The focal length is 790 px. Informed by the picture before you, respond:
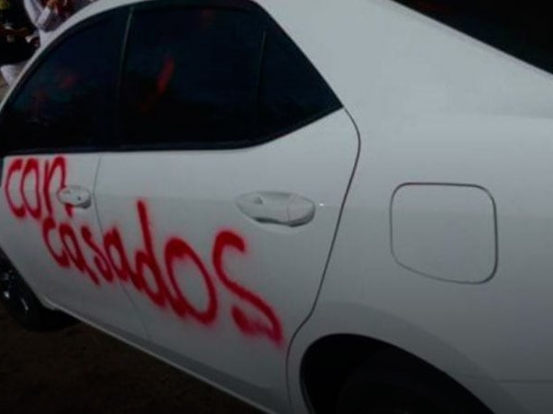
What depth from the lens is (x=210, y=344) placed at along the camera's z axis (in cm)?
251

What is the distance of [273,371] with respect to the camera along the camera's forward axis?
7.46 ft

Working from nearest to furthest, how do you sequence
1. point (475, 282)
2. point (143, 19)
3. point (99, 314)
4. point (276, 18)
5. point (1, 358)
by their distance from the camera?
point (475, 282) → point (276, 18) → point (143, 19) → point (99, 314) → point (1, 358)

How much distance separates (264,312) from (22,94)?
1.86 m

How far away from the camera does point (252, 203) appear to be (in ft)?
6.80

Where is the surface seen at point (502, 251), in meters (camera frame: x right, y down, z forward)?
(0.45, 0.09, 1.56)

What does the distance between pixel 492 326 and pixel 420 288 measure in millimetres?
180

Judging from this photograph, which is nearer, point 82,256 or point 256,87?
point 256,87

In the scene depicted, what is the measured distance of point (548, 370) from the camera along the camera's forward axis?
1.55 meters

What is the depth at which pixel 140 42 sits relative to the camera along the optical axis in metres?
2.68

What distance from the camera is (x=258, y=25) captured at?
219 centimetres

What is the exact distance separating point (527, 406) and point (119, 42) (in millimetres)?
1856

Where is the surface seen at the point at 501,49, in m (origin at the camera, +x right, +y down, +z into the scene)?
(0.50, -0.35, 1.74)

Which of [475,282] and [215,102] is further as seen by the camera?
[215,102]

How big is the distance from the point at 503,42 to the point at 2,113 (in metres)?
2.52

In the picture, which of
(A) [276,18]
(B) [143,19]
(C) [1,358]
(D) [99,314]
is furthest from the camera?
(C) [1,358]

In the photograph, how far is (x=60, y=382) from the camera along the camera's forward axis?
3.69 metres

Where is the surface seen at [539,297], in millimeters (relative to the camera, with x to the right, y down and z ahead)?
(511, 175, 1519)

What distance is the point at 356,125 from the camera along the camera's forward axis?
6.11 feet

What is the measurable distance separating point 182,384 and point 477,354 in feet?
6.72

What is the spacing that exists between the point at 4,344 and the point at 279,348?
8.18 ft

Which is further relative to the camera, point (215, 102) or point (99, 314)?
point (99, 314)

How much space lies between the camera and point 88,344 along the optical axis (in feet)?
13.1
